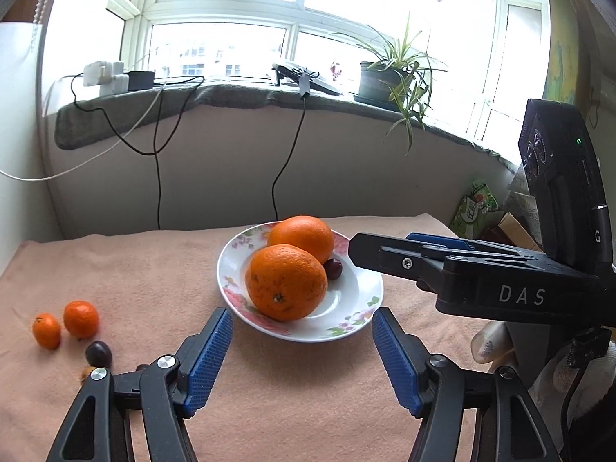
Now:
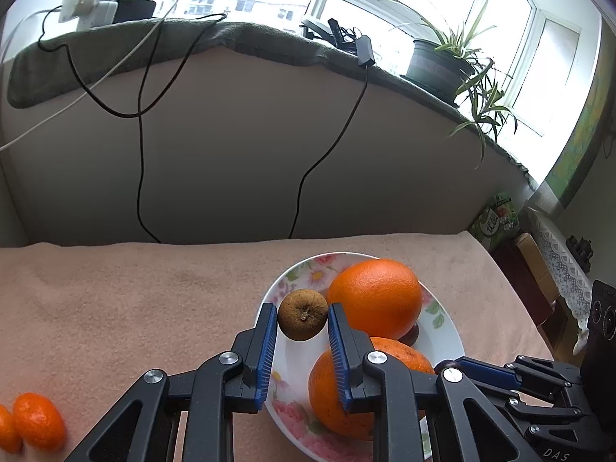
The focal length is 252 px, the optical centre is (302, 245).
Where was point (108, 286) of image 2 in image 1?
[140, 251]
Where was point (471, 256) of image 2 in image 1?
[424, 230]
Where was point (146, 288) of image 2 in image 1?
[163, 250]
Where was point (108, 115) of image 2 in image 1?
[137, 154]
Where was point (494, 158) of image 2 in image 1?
[453, 148]
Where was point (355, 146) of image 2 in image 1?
[312, 158]
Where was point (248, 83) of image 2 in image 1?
[224, 126]
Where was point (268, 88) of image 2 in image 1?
[238, 127]
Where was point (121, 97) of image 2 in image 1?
[142, 141]
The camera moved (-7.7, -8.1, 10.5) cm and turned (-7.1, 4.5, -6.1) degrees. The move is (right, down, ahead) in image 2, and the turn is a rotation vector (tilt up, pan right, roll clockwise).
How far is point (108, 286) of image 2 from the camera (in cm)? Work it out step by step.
Same point in image 1: (140, 251)
Lens distortion: too large to triangulate
Estimated depth: about 15.1 cm
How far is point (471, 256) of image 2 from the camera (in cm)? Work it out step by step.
Same point in image 1: (424, 230)
Lens distortion: too large to triangulate
Estimated depth: about 35.7 cm
